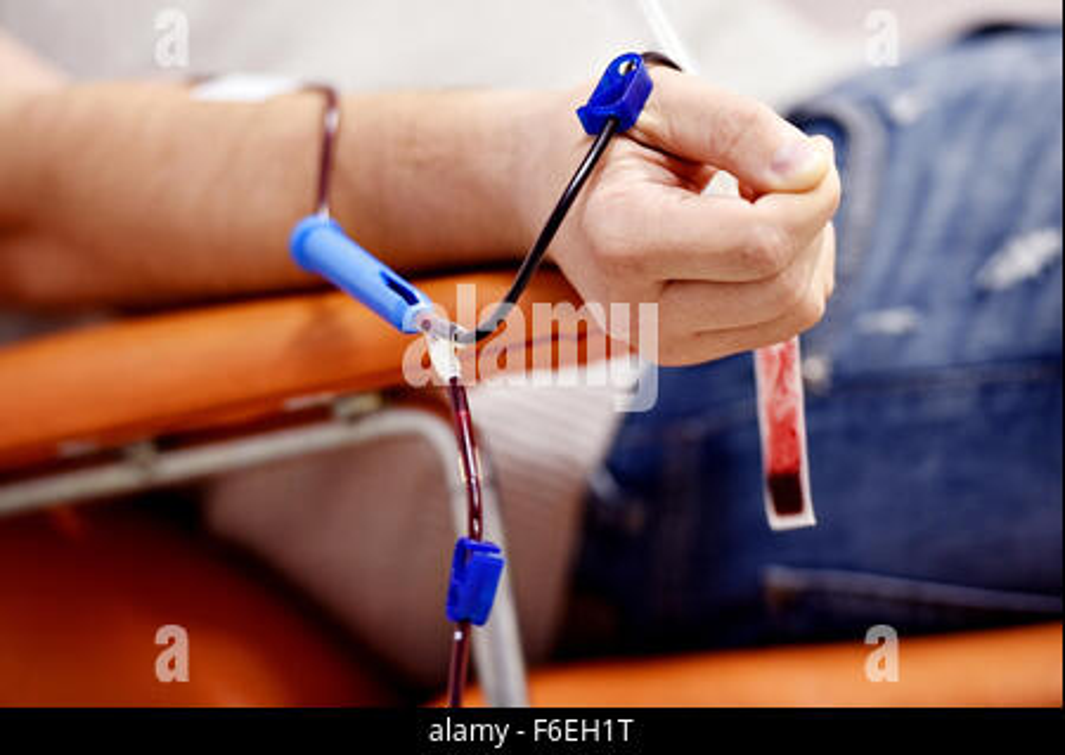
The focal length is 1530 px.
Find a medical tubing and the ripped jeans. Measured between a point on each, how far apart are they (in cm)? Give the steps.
Medical tubing: at (472, 528), depth ≈ 42.5 cm
Ripped jeans: at (876, 394), depth ≈ 61.2 cm
Gap in the image plane ≈ 15.8 cm
Depth gap = 61.2 − 42.5 = 18.7 cm
Total distance = √(gap in the image plane² + depth gap²) = √(15.8² + 18.7²) = 24.5 cm
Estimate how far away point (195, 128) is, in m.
0.56
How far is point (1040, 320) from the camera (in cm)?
59.7
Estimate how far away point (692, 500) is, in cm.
62.9
